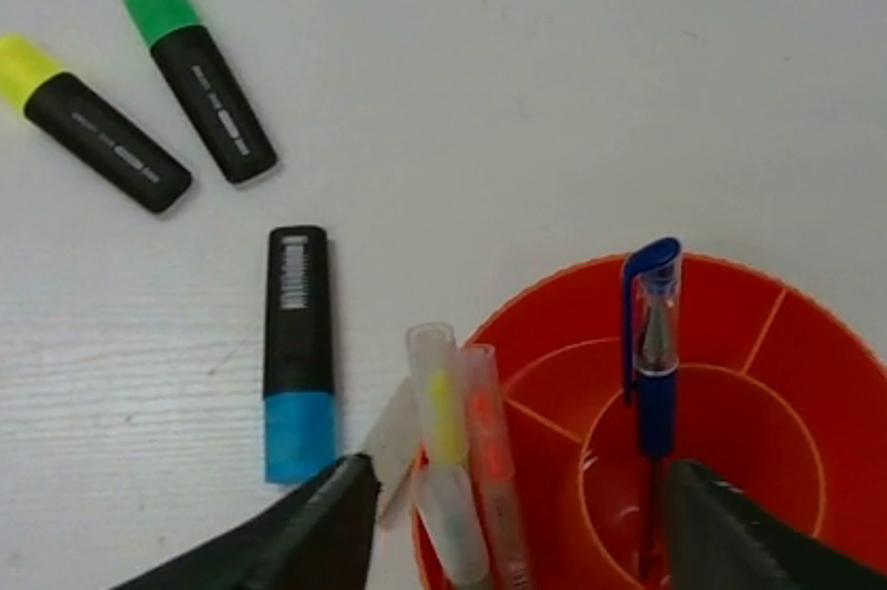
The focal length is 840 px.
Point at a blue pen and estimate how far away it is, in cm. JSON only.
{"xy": [650, 351], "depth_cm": 19.6}
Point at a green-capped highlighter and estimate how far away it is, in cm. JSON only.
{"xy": [202, 77], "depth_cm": 35.4}
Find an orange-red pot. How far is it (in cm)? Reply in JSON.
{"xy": [841, 470], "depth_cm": 27.0}
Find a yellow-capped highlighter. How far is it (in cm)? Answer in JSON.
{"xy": [83, 122], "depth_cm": 34.4}
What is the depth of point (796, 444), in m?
0.220
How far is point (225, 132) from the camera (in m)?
0.349
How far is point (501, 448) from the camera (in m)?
0.241
